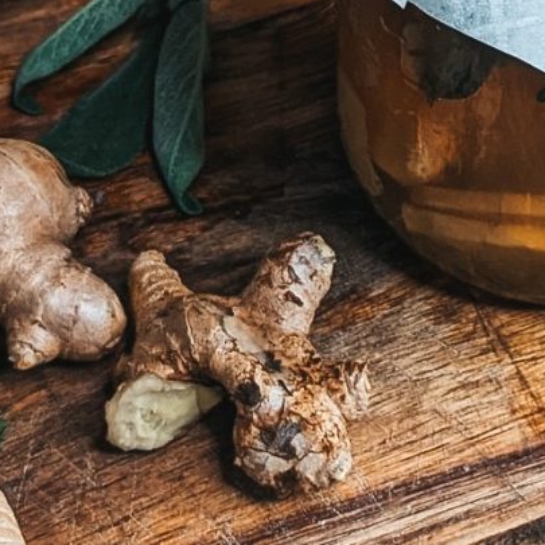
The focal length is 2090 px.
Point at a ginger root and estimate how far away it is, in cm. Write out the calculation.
Location: (244, 366)
Edges: (135, 316), (355, 416)
Apparent size = √((355 − 135)² + (416 − 316)²) = 242 px
Physical size ≈ 4.4 cm
Distance from the camera = focal length × physical size / apparent size = 2090 × 4.4 / 242 = 38.0 cm
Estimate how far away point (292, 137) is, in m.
0.433
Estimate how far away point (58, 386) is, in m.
0.393
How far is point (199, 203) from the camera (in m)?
0.420
